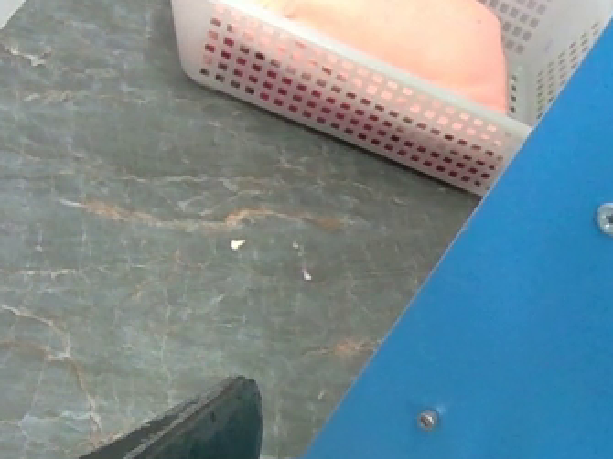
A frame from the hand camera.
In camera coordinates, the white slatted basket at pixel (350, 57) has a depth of 20.8 in.
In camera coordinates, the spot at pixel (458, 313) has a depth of 11.3 in.
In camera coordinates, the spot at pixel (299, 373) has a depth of 18.8 in.
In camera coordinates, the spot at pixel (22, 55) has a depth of 22.5 in.
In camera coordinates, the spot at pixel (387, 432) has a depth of 13.7 in.
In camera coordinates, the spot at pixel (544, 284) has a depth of 9.8 in.
